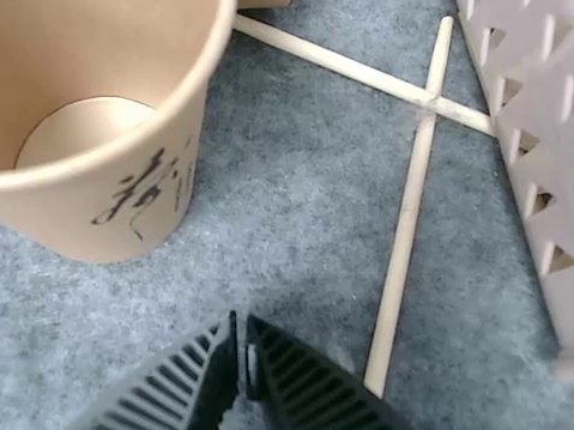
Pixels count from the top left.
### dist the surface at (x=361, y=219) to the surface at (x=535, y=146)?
5.4 centimetres

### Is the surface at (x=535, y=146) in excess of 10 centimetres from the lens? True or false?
true

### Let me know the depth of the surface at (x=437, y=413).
15.6 centimetres

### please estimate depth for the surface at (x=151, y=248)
16.3 centimetres

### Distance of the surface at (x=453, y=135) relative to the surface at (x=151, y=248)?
10.6 centimetres

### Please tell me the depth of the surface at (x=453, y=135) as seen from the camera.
18.5 centimetres

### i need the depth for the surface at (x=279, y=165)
17.7 centimetres

